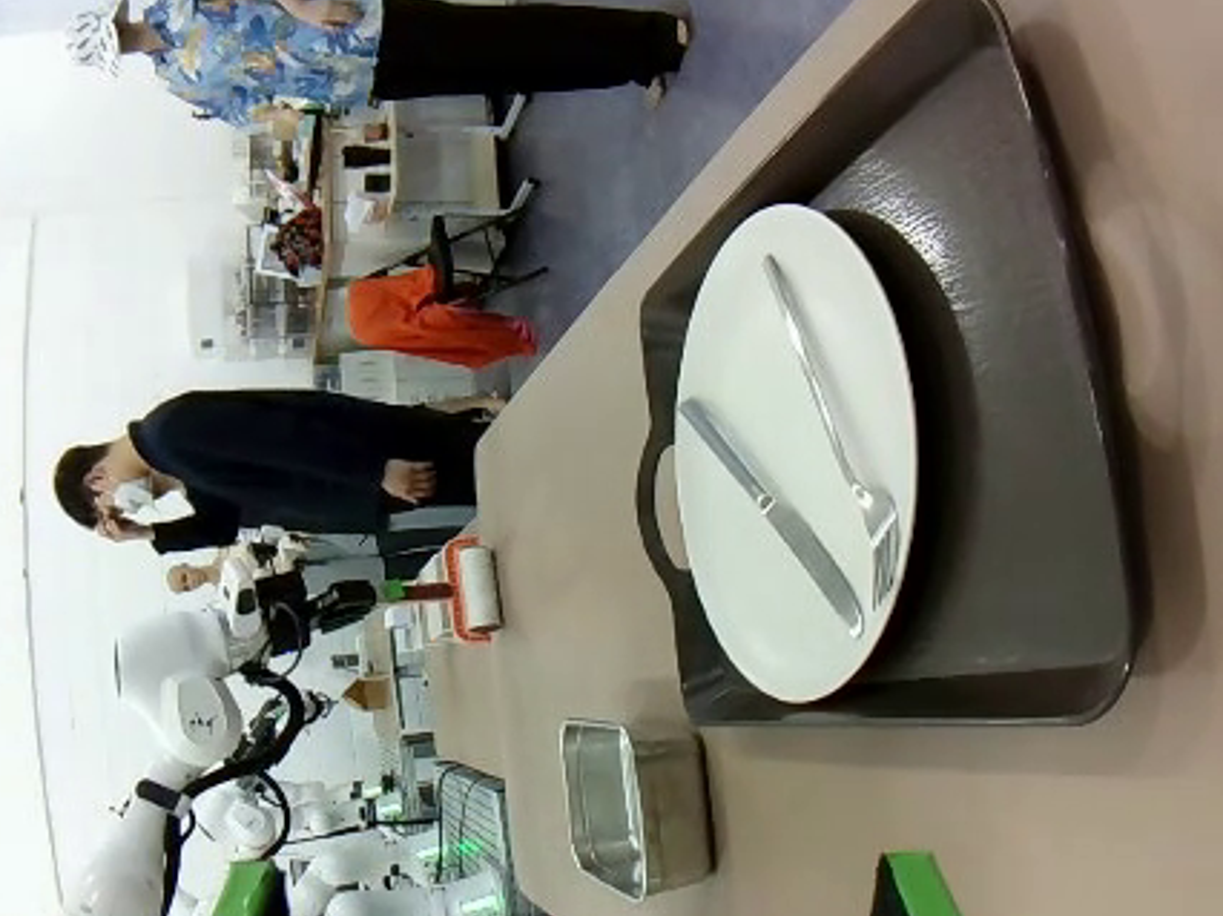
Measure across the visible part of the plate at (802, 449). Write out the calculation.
Physical span ≈ 25.6 cm
Opposite edges: (796, 205), (796, 702)
Span in the image = 702 − 205 = 497 px
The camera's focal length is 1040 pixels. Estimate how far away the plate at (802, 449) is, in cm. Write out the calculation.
Distance = focal length × physical span / span in the image = 1040 × 25.6 / 497 = 53.6 cm
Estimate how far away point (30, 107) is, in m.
3.627
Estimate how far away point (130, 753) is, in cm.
409.5
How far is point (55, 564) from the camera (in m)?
4.011
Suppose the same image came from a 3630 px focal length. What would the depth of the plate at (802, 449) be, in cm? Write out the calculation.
Distance = focal length × physical span / span in the image = 3630 × 25.6 / 497 = 187.0 cm
